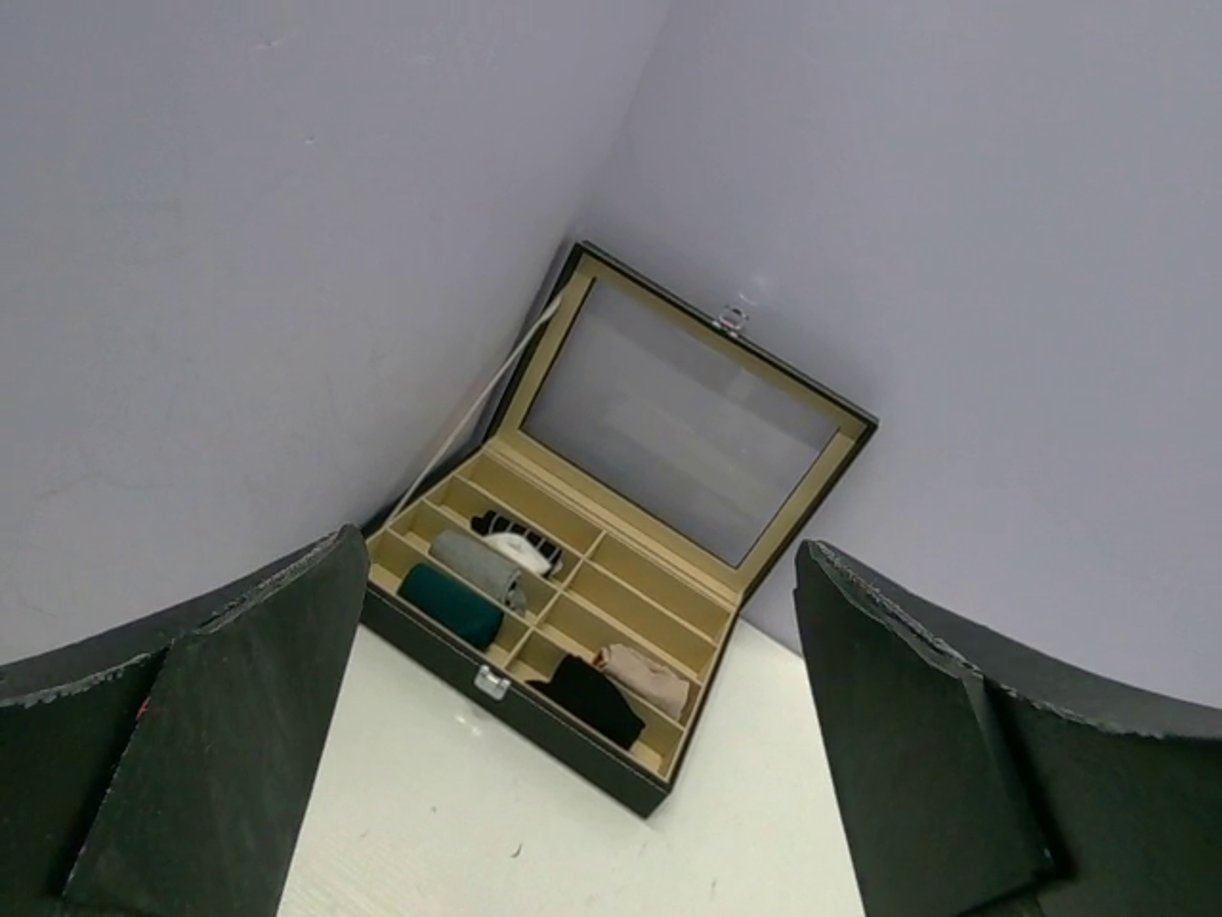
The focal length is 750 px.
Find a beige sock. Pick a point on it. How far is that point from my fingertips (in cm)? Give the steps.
Where the fingertips would meet: at (578, 552), depth ≈ 14.9 cm
Beige sock: at (617, 660), depth ≈ 65.8 cm
Forward = object depth - fingertip depth = 65.8 - 14.9 = 50.9 cm
Right of the fingertips ≈ 1.4 cm
Down from the fingertips ≈ 15.5 cm
Distance = √(forward² + right² + down²) = √(50.9² + 1.4² + 15.5²) = 53.2 cm
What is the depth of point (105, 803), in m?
0.074
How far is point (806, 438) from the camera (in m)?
0.741
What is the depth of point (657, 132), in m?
0.692
